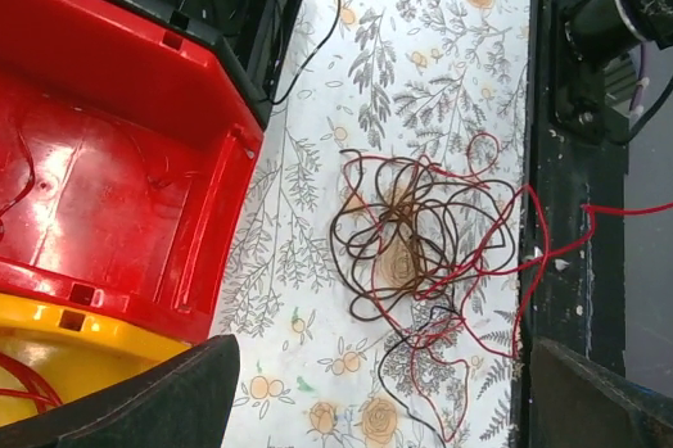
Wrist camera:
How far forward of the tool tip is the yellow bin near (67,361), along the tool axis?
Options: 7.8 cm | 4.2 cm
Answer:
4.2 cm
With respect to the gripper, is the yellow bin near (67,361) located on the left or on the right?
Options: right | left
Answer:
left
